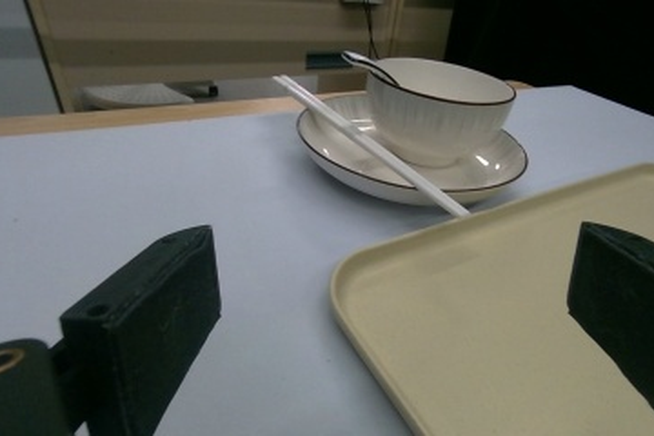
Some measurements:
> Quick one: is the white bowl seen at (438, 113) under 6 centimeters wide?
no
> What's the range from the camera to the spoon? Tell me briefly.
Around 26 centimeters.
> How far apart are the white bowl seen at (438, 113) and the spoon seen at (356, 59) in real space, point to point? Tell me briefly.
6 centimeters
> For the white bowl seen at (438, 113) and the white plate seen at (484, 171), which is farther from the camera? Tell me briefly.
The white plate is farther.
